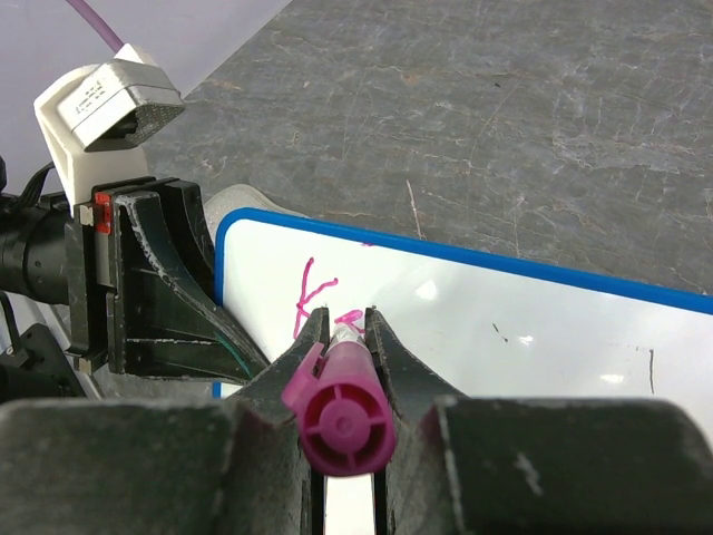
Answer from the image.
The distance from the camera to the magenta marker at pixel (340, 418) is 0.069 meters.
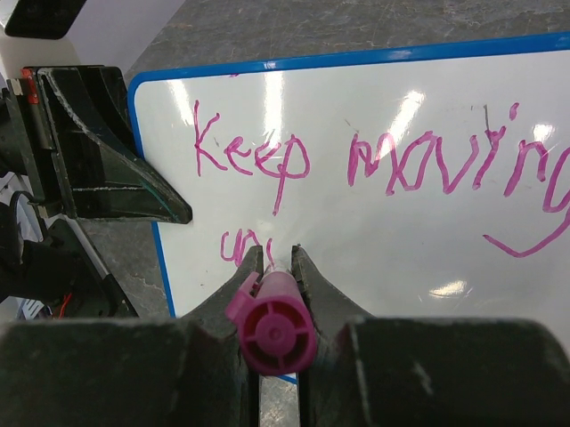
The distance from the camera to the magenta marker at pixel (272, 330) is 0.071 meters.
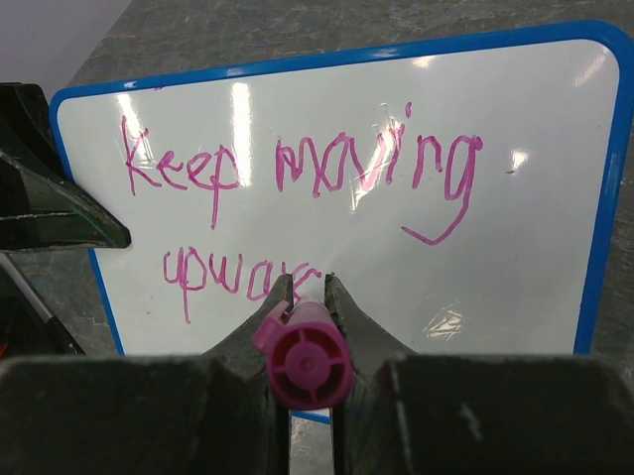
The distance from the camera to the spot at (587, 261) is 0.160 meters.
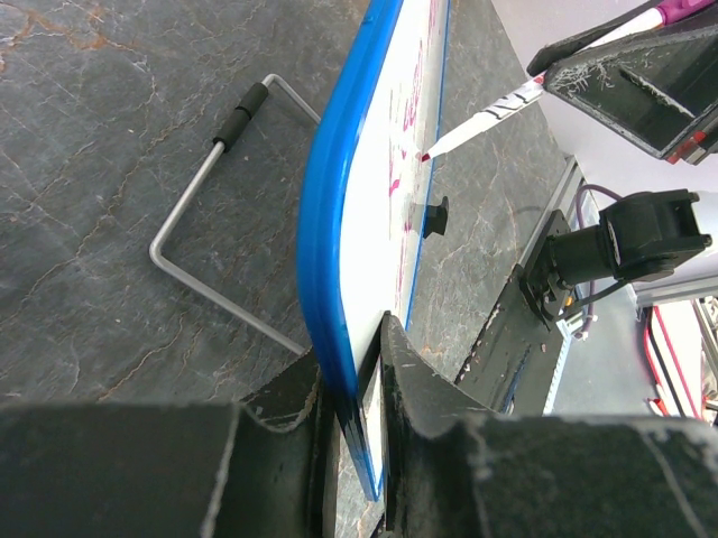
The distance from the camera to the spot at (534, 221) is 0.556 meters.
